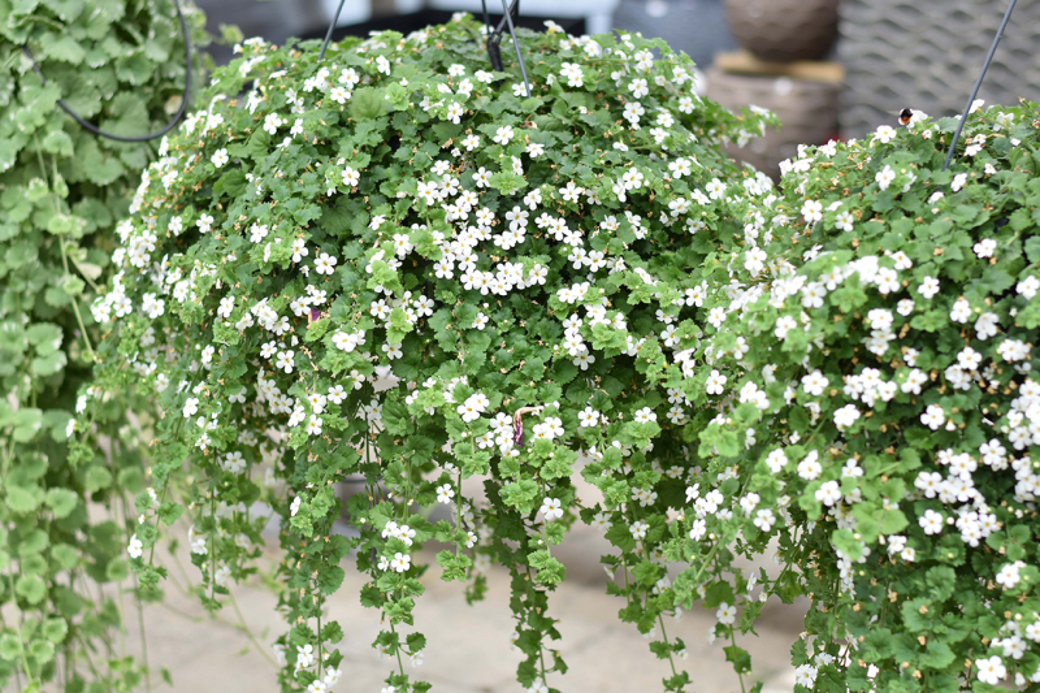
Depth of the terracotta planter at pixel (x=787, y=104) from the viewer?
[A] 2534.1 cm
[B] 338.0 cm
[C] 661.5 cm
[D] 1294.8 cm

B

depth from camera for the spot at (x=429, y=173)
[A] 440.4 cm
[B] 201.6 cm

B

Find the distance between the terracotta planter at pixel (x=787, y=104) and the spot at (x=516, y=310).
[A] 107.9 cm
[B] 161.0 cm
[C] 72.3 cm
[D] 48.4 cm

B

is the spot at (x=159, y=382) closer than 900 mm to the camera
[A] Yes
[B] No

B

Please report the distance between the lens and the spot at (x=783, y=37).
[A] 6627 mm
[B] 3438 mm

B

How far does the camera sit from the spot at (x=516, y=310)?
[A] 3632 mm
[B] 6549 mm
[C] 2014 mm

C

